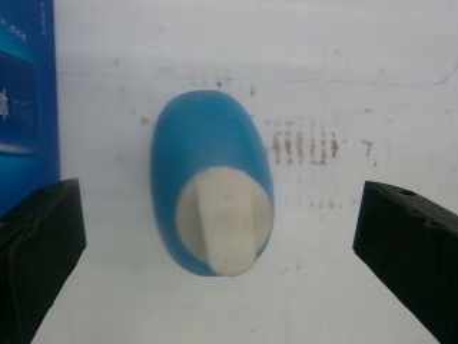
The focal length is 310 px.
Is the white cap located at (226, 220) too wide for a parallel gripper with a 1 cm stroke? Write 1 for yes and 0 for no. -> 1
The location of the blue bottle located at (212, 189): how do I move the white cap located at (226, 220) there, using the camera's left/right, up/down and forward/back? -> 0.4 cm left, 0.9 cm up and 0.4 cm forward
